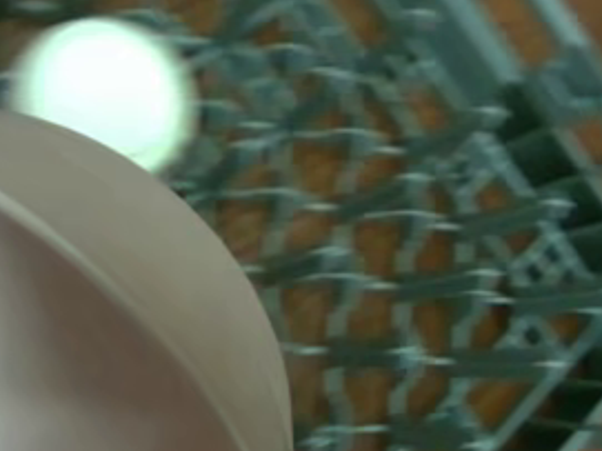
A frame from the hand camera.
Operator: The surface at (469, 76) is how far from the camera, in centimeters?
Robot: about 39.4 centimeters
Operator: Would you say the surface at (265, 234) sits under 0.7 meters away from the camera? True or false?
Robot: true
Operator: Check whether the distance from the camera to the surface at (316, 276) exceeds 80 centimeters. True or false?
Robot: false
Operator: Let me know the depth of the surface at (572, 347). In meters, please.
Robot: about 0.418 meters
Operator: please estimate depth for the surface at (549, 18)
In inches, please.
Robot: about 13.4 inches
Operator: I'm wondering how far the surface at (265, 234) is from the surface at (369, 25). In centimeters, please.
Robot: about 13.9 centimeters
